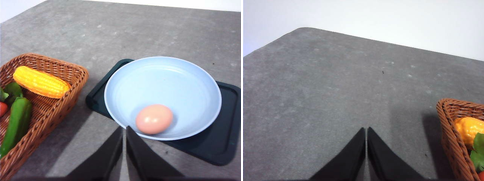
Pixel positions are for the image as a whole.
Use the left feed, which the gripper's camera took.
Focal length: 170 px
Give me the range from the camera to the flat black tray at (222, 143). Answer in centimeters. Looks like 25cm.
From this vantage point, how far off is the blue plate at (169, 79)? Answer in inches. 14in, roughly.
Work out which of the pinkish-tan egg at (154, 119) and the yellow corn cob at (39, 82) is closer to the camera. Should be the pinkish-tan egg.
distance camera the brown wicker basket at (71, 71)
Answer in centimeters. 33cm, roughly.
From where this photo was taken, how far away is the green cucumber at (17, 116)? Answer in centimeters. Close to 28cm.
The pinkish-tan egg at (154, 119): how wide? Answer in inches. Roughly 2in.
